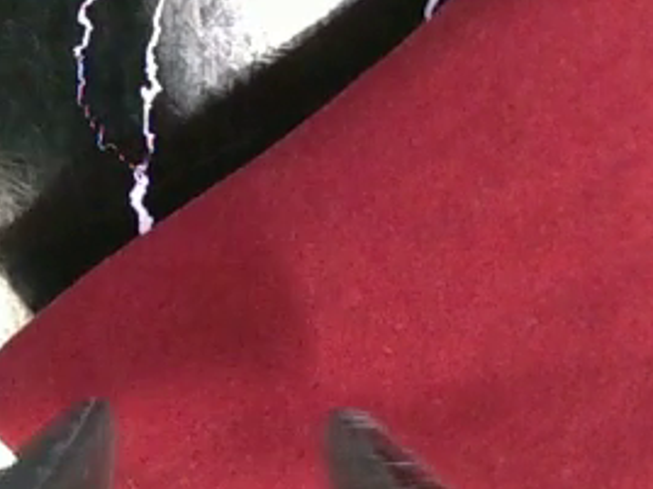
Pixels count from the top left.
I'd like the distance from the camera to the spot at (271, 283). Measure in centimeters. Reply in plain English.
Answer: In this image, the depth of the spot at (271, 283) is roughly 15.7 centimeters.
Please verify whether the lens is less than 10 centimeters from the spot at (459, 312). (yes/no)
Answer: No.
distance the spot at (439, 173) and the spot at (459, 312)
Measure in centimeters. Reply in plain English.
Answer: Measured point to point, the spot at (439, 173) and the spot at (459, 312) are 2.4 centimeters apart.
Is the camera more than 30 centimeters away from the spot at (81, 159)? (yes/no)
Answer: No.
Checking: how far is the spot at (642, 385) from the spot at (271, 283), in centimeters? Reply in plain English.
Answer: The spot at (642, 385) and the spot at (271, 283) sit about 6.8 centimeters from each other.
